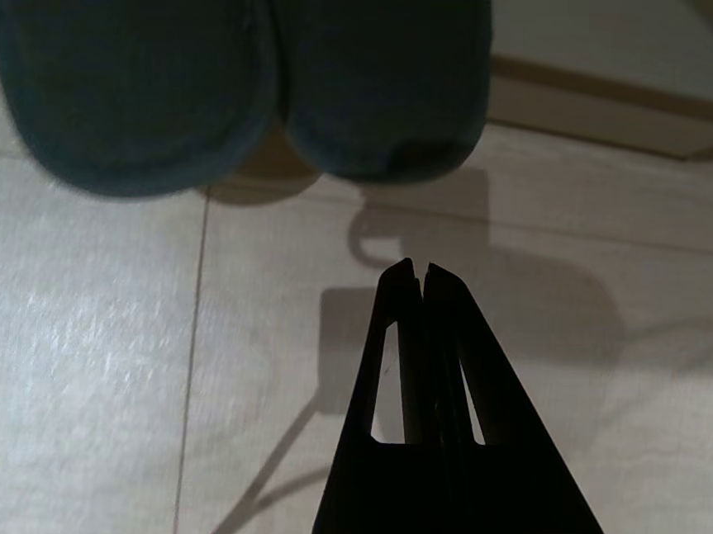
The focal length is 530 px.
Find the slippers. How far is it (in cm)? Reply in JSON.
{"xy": [178, 91], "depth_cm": 15.0}
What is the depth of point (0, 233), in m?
0.228
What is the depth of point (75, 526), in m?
0.241
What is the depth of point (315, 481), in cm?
26.2
